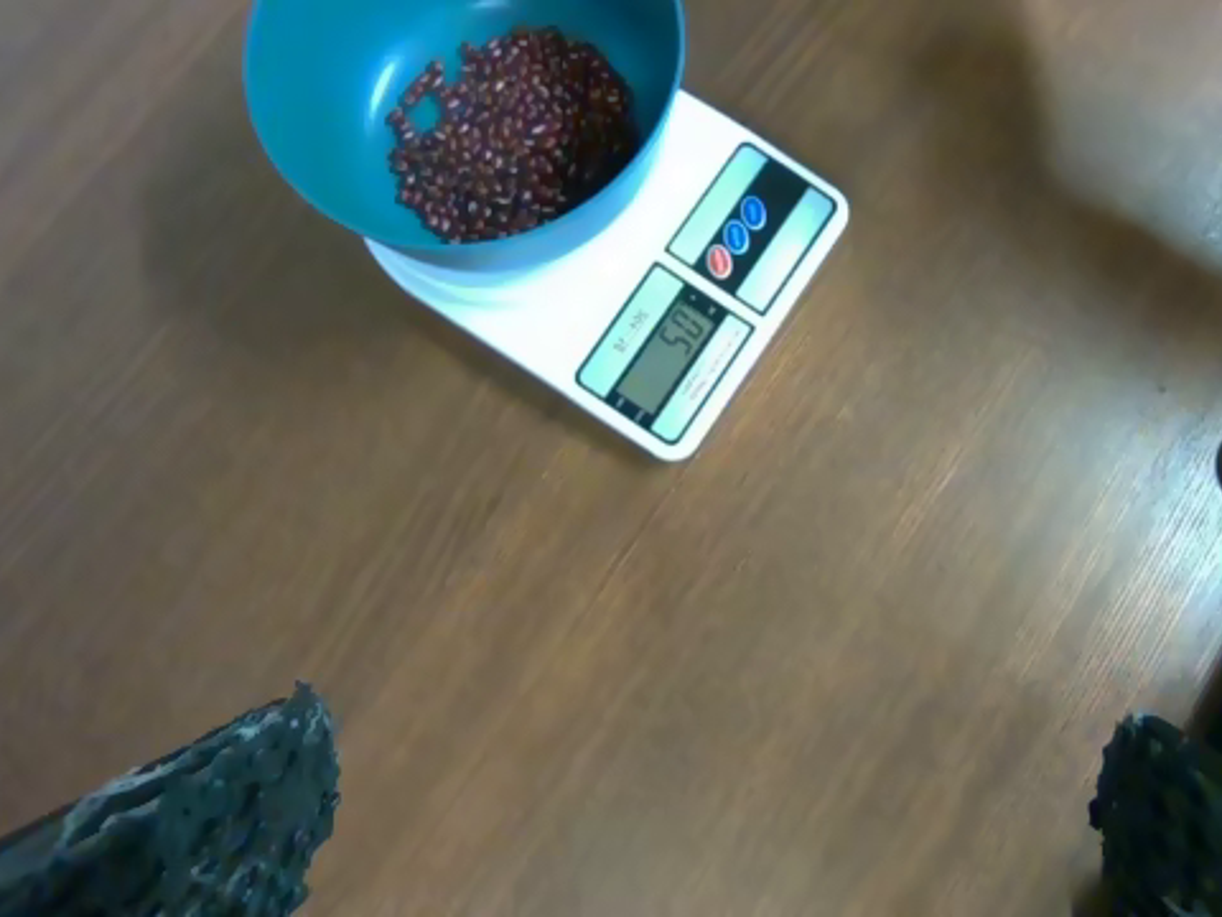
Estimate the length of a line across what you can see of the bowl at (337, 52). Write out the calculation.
Actual size ~ 15.7 cm
Opposite edges: (258, 136), (658, 136)
Size in pixels = 658 - 258 = 400 px
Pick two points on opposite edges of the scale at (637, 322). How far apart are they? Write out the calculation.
Actual size ~ 15.4 cm
Opposite edges: (521, 365), (697, 99)
Size in pixels = sqrt((697 - 521)**2 + (365 - 99)**2) = 319 px
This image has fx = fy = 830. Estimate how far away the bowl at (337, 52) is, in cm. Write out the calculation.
Distance = focal length * actual size / size in pixels = 830 * 15.7 / 400 = 32.6 cm
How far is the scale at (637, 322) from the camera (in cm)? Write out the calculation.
Distance = focal length * actual size / size in pixels = 830 * 15.4 / 319 = 40.1 cm
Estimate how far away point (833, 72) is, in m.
0.424
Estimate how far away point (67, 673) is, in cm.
37.1
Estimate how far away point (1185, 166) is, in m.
0.414
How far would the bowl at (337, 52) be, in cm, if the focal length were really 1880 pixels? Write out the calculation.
Distance = focal length * actual size / size in pixels = 1880 * 15.7 / 400 = 73.8 cm
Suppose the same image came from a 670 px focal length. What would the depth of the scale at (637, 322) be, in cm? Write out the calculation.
Distance = focal length * actual size / size in pixels = 670 * 15.4 / 319 = 32.3 cm
